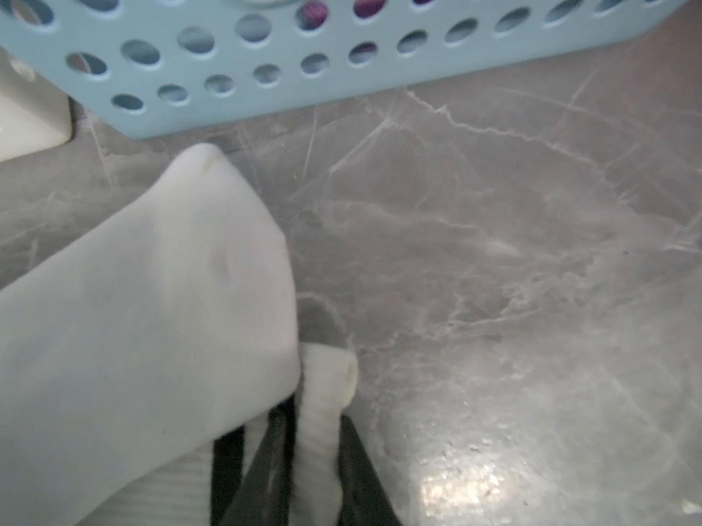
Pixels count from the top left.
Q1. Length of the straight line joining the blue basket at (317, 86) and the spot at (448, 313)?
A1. 8.6 centimeters

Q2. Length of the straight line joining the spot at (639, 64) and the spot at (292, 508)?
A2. 17.2 centimeters

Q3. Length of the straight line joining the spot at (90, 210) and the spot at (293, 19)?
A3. 9.4 centimeters

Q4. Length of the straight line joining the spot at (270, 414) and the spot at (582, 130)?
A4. 14.0 centimeters

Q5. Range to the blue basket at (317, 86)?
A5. 10.3 centimeters

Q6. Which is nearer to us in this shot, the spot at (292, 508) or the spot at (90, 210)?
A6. the spot at (292, 508)

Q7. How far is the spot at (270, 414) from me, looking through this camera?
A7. 8.9 centimeters

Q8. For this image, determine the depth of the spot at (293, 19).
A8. 7.7 centimeters

